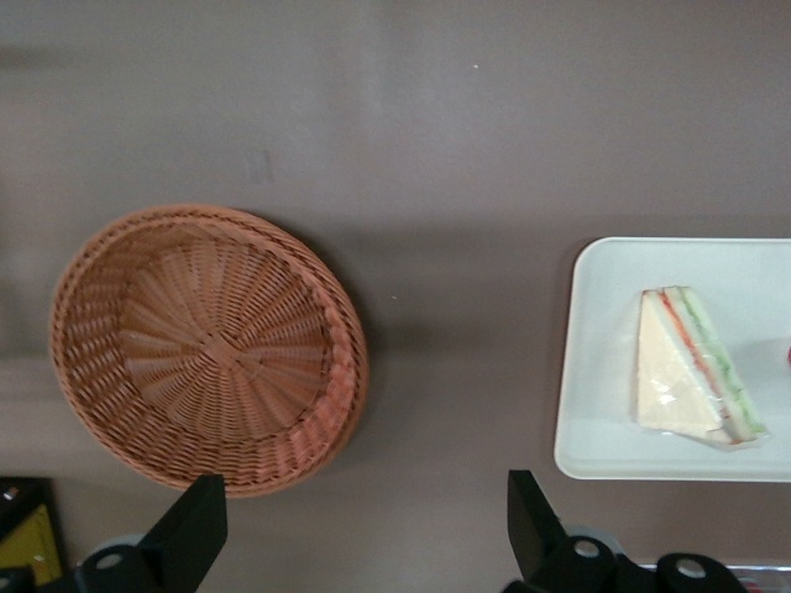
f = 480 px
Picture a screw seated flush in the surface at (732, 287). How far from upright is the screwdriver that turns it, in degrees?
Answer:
1
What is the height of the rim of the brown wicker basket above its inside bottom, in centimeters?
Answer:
5.1
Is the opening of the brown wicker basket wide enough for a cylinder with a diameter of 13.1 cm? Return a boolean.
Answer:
True
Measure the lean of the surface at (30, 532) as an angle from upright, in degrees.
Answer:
1
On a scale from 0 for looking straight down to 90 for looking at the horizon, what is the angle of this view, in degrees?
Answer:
16
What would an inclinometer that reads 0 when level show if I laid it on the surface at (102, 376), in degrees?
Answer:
57
